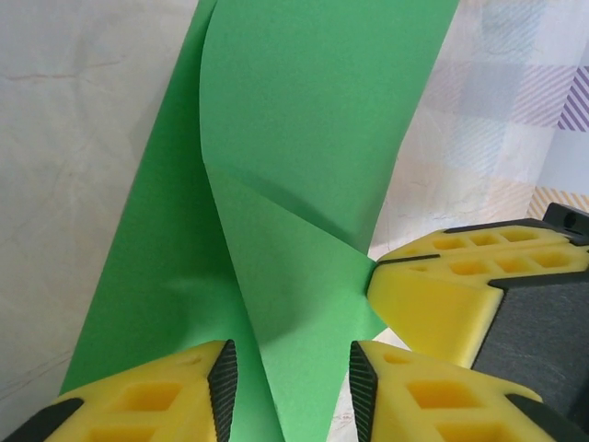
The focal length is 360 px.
Is point 213,69 nearer than 50mm to the camera or not?
Answer:
No.
From where the camera stands, is point 327,369 or point 165,169 closer?
Answer:
Point 165,169.
how far away is point 202,158 from the camera in this shot
Answer:
83mm.
Say the depth of point 395,191.
Answer:
167mm.
distance camera point 437,257
Answer:
125mm.
depth of point 57,382
Answer:
74mm.
Determine the distance from point 395,191 to point 327,369.
Answer:
84mm.
